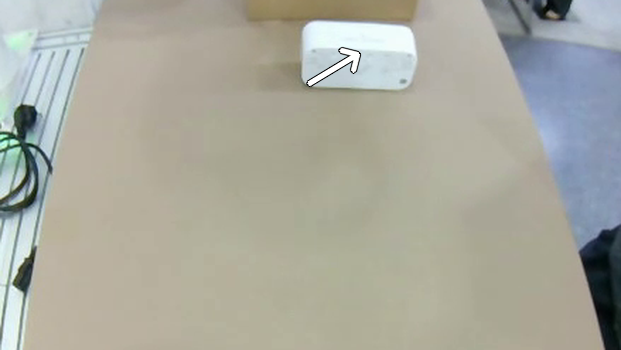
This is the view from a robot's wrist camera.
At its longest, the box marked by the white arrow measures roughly 13.6 cm.
